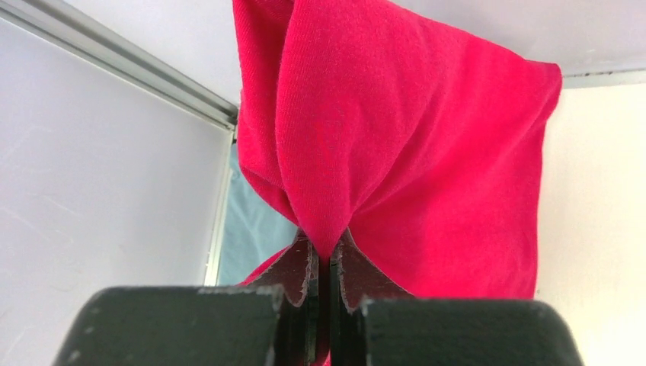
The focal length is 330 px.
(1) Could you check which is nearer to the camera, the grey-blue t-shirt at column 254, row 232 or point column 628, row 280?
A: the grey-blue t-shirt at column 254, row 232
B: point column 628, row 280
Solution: B
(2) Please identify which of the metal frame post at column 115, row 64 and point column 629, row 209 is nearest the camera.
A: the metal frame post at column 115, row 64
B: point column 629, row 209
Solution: B
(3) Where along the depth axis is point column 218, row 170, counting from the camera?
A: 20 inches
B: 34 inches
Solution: A
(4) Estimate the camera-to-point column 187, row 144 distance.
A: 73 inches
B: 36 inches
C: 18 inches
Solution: C
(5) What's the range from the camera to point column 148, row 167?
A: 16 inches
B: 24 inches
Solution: A
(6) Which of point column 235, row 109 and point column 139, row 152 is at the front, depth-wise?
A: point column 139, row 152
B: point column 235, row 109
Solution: A
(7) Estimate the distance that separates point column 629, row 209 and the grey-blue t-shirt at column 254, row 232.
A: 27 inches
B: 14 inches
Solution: B
